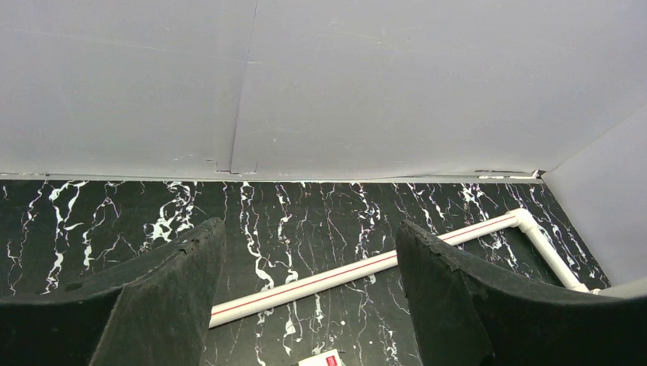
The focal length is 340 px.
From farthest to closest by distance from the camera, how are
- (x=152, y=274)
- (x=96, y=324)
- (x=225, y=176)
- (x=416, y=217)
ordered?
(x=416, y=217) → (x=225, y=176) → (x=152, y=274) → (x=96, y=324)

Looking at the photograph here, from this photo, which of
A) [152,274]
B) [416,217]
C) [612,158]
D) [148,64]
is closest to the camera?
[152,274]

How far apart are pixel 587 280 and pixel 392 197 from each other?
1.413 feet

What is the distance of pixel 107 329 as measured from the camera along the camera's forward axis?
0.06 meters

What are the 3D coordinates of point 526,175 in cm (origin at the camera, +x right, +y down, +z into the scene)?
(50.1, -1.9, 83.7)

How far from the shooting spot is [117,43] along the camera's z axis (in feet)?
1.20

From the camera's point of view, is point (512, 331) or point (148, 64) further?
point (148, 64)

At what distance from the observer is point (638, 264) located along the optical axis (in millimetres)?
686

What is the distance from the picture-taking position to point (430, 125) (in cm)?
60.6

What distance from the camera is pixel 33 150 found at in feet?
1.52

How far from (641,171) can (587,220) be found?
5.62 inches

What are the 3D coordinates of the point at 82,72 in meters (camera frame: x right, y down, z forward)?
(-0.285, -0.130, 0.386)

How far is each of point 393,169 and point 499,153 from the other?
0.25 meters

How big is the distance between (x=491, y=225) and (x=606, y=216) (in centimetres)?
29.9

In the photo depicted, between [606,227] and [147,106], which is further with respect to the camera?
[606,227]

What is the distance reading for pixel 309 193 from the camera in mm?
615

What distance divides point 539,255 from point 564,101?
303 millimetres

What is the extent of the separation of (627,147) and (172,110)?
0.88 m

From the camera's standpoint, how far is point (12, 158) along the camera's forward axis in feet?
1.54

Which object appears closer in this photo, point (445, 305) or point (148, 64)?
point (445, 305)

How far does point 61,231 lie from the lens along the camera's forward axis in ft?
1.50

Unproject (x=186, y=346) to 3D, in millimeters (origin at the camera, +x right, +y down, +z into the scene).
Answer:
(-43, 51, 102)

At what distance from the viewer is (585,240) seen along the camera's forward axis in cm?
75.0
